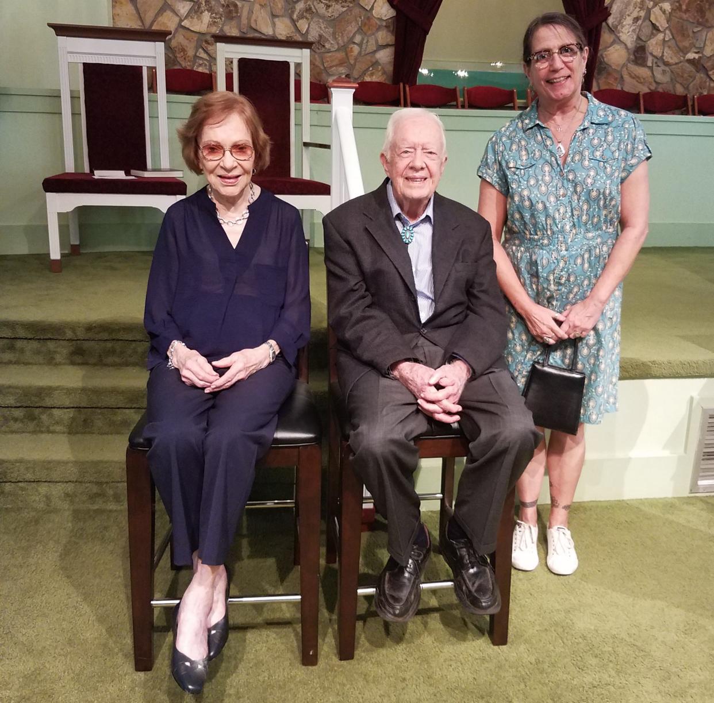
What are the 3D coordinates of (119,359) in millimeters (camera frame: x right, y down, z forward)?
(-920, 30, 2746)

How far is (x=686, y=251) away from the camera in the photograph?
5.31 metres

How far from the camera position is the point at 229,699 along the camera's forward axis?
1.63 meters

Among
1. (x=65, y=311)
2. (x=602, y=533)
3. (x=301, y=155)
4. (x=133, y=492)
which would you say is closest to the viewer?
(x=133, y=492)

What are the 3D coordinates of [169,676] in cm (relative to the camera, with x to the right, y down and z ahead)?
(-45, 78, 170)

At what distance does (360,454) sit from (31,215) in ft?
11.5

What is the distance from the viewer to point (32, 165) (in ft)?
14.0

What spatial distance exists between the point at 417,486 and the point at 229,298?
1.08 metres

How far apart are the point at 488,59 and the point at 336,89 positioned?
4.94m

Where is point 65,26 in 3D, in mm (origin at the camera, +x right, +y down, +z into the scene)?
(-1588, -1773, 3861)

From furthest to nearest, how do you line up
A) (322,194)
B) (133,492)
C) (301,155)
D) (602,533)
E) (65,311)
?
1. (301,155)
2. (322,194)
3. (65,311)
4. (602,533)
5. (133,492)

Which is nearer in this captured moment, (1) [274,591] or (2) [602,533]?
(1) [274,591]

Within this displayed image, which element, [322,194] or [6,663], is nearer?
[6,663]

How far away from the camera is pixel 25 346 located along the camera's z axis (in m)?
2.71

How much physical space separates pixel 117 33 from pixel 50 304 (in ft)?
6.18

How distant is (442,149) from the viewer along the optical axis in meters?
1.80

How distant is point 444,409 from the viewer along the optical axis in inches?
67.1

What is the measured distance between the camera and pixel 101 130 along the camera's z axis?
4.02 m

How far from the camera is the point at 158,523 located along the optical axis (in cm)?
237

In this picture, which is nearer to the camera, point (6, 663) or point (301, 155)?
point (6, 663)

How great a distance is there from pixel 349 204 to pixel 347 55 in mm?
5014

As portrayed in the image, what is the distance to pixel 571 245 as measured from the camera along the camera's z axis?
1.97 meters

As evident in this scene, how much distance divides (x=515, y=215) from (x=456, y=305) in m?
0.36
